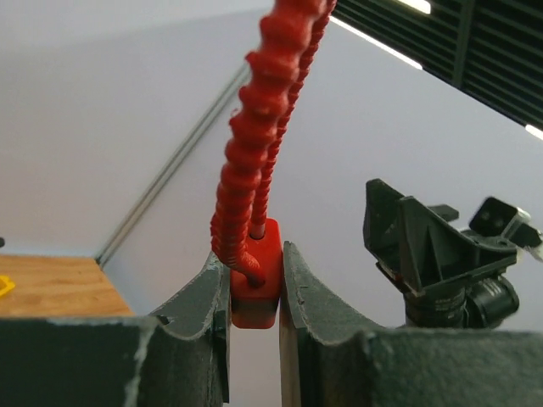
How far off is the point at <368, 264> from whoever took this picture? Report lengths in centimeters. It's 81.7 centimetres away.
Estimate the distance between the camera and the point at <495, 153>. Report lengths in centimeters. 76.6 centimetres, roughly.
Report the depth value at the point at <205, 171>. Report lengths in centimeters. 101.7 centimetres from the camera.
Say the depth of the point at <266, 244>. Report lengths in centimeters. Around 12.4 centimetres.
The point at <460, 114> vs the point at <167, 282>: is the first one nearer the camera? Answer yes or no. Yes
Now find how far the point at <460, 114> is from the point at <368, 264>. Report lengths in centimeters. Roughly 38.2 centimetres in a straight line.
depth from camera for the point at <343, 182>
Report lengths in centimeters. Approximately 87.3 centimetres.
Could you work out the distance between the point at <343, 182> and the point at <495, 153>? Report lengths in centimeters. About 31.8 centimetres.
